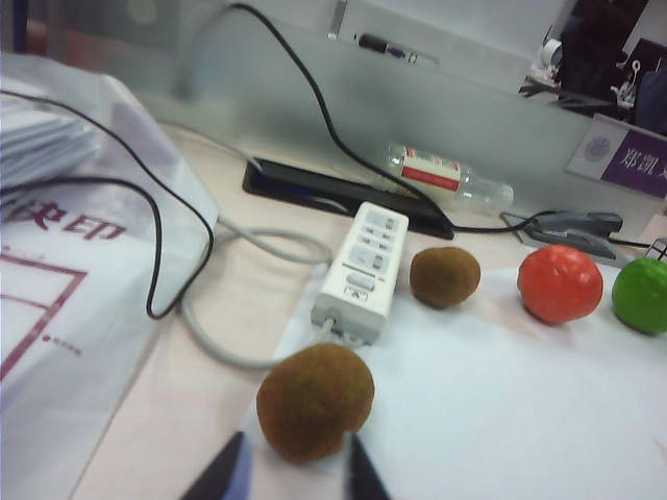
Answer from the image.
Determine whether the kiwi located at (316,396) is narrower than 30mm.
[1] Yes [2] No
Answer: 2
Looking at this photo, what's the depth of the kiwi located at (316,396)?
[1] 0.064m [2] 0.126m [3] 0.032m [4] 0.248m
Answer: 4
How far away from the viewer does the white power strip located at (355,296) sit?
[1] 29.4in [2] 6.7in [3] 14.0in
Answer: 3
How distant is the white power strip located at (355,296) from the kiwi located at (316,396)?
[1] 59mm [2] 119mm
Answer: 2
